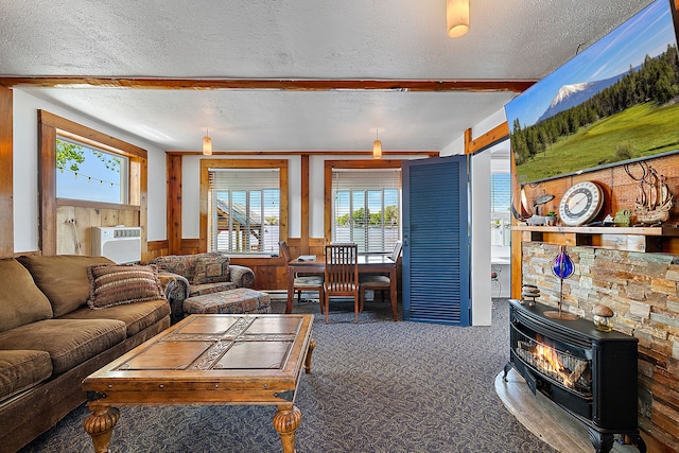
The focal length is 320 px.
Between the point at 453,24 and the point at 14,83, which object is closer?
the point at 453,24

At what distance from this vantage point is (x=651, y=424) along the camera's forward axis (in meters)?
1.58

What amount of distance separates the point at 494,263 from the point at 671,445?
3.54 m

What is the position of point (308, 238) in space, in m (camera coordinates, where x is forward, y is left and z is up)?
(5.09, 0.50, -0.19)

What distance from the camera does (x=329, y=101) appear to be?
2930 millimetres

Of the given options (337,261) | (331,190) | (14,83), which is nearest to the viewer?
(14,83)

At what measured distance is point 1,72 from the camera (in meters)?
2.38

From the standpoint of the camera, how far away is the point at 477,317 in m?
3.74

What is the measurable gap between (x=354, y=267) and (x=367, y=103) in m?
1.85

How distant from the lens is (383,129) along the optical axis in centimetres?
384

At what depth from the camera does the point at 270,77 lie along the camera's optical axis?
2.46m

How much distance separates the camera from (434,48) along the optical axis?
2.03 m

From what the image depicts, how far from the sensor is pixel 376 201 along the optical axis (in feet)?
16.8

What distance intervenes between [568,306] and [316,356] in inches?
77.9

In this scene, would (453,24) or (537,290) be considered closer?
(453,24)

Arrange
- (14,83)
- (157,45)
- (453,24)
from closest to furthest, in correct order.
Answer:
(453,24), (157,45), (14,83)

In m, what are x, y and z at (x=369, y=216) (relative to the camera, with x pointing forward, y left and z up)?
(5.13, -0.49, 0.15)

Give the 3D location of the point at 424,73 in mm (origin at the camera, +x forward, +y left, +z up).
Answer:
(2387, -644, 1151)

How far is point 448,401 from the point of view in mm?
2096

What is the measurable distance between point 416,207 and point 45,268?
365 cm

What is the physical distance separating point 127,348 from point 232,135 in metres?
2.68

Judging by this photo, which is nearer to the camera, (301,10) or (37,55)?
(301,10)

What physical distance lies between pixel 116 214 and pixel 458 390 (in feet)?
13.7
